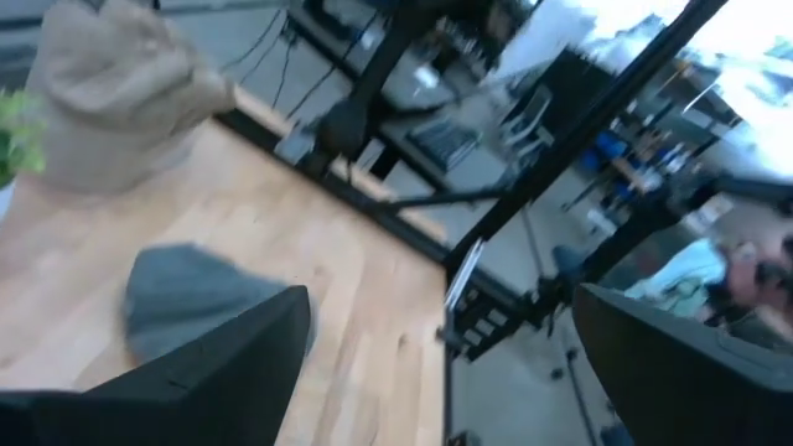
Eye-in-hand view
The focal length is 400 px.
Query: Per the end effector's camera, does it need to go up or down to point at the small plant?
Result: Up, in its own frame.
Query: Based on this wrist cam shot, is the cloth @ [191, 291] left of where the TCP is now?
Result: Yep
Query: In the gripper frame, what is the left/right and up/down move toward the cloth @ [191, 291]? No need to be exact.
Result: The gripper should go 9 inches to the left and 6 inches down.
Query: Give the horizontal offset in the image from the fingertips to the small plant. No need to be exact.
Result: 13 inches to the left or so.
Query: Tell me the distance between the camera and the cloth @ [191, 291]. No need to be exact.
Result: Looks like 17 inches.
